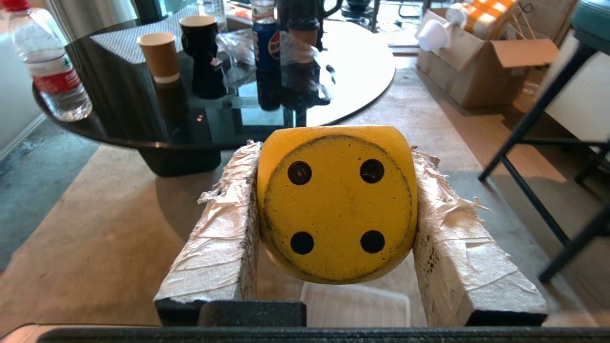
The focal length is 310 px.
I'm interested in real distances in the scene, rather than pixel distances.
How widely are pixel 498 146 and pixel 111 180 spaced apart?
1.528 metres

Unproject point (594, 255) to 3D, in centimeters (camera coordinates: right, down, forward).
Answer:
(86.7, 23.4, 91.8)

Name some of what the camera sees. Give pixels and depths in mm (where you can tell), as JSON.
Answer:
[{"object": "yellow die", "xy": [336, 204]}, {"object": "flat ribbed translucent sheet", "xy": [355, 304], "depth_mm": 781}]

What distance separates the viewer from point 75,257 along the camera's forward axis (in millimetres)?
873

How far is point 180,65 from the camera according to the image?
80.7cm

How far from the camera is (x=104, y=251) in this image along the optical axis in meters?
0.890

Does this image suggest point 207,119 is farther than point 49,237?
No

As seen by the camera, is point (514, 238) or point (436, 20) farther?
point (436, 20)

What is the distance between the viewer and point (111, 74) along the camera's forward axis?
2.487ft

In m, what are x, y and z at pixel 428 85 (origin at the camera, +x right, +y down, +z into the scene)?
(0.680, -0.497, 1.685)

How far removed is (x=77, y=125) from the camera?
59.1 cm

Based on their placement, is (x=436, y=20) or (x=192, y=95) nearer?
(x=192, y=95)

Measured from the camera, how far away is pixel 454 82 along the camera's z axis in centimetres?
154.3

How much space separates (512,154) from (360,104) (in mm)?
936

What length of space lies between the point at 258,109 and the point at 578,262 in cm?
101.2

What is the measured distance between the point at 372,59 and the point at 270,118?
410 mm

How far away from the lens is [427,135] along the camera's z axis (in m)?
1.346

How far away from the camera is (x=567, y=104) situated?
1.274 m
